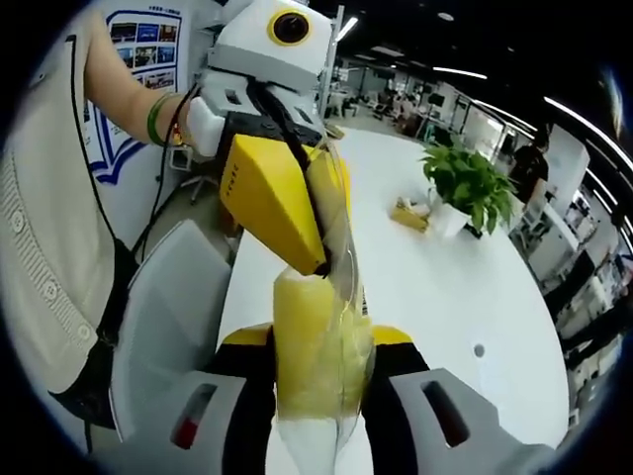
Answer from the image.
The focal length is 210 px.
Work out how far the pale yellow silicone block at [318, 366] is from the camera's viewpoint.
65 mm or so.
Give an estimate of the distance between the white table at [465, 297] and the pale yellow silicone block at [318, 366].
Roughly 603 mm.
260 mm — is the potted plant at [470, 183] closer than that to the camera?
Nope.
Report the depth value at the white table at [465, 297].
473 mm.
